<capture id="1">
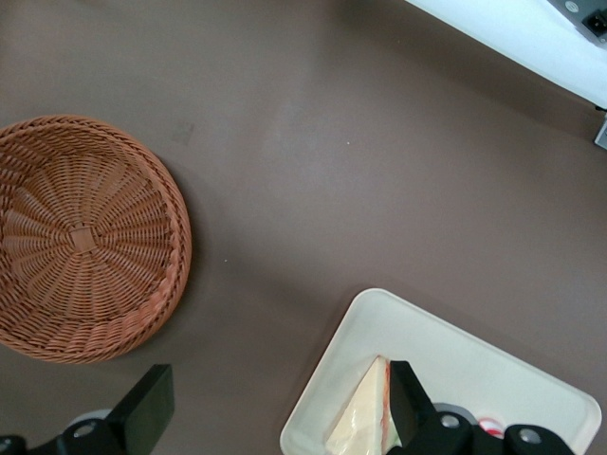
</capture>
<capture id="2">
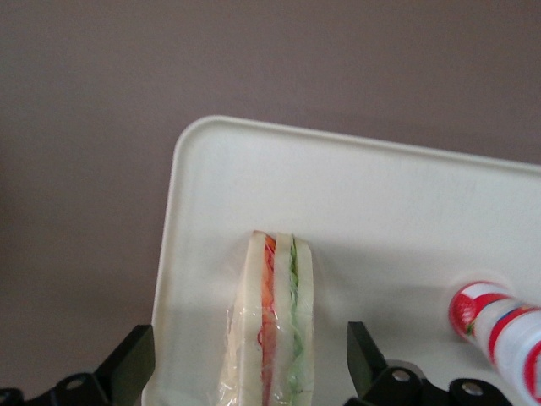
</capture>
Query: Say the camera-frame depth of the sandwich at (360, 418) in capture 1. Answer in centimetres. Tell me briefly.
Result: 49.9 centimetres from the camera.
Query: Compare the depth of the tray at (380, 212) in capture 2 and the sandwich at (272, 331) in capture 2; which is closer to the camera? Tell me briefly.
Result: The sandwich, I think.
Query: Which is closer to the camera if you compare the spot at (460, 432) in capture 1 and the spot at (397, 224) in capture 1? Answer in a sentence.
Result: The spot at (460, 432) in capture 1 is in front.
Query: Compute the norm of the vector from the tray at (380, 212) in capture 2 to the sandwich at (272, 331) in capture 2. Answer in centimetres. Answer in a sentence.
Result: I get 12.4 centimetres.
